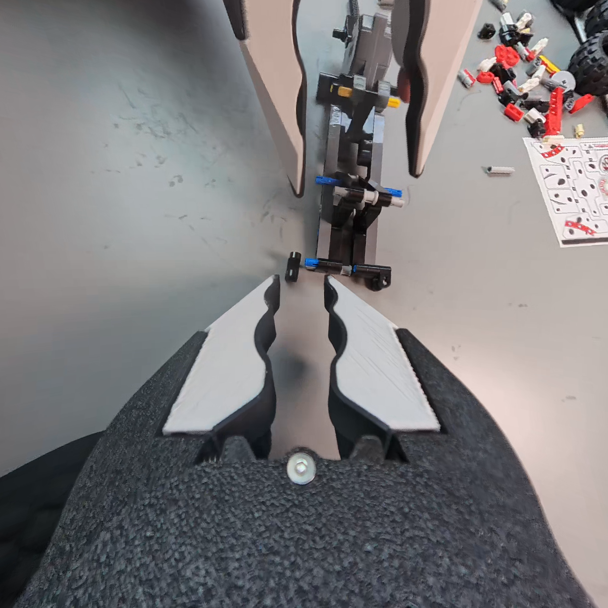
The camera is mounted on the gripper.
Input: From this vantage point, how far off is the surface at column 110, row 210?
Output: 16.1 cm
Input: What depth does the camera see the surface at column 23, row 61 at?
Output: 16.9 cm
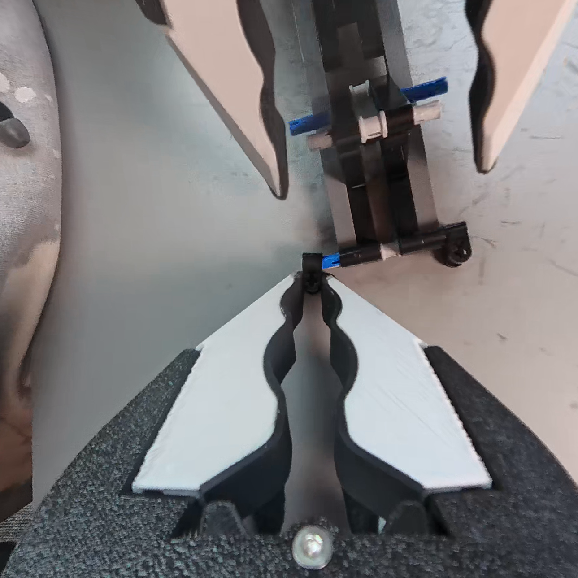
Input: From this vantage point, how far off is the surface at column 302, row 83?
Output: 17.2 cm
Input: What depth does the camera see the surface at column 222, row 322 at?
Output: 16.4 cm
